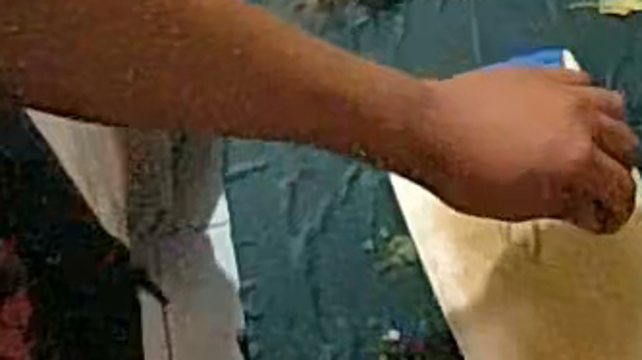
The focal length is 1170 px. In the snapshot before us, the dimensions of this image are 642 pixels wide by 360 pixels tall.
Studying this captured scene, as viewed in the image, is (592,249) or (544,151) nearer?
(544,151)

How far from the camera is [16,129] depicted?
62.8cm

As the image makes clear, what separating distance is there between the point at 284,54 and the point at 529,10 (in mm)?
290

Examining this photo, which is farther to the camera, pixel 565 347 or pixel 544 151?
pixel 565 347

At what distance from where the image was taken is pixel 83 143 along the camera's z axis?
651 millimetres

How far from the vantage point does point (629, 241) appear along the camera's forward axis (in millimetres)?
703

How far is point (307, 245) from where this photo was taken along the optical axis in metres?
0.730

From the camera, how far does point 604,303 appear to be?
0.701 metres

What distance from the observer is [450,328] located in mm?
715

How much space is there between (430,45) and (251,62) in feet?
0.858

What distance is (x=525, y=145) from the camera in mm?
580

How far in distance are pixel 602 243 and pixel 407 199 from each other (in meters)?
0.124

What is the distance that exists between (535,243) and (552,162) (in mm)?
150

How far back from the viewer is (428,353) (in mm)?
711

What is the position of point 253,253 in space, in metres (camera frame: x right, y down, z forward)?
(-0.041, 0.045, 0.731)

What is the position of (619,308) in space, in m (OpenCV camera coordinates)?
(0.181, 0.079, 0.698)

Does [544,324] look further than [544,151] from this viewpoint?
Yes

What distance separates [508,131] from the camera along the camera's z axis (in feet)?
1.905

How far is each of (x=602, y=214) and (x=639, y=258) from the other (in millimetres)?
69

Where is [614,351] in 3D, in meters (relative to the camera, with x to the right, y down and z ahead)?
(0.176, 0.103, 0.693)

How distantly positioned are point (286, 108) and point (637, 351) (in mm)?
283
